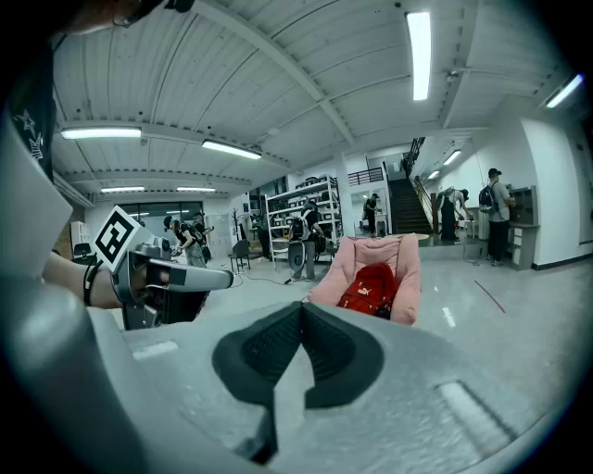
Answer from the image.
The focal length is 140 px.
From this vantage point, how far off is the surface at 376,219? Report lengths in m. Answer in a sentence.

It's roughly 5.45m from the lens.

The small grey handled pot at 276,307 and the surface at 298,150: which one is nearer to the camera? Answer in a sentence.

I can't see the small grey handled pot here.

Give me the depth of the surface at 372,155. Report lengths in m. Answer in a sentence.

The depth is 8.20m.

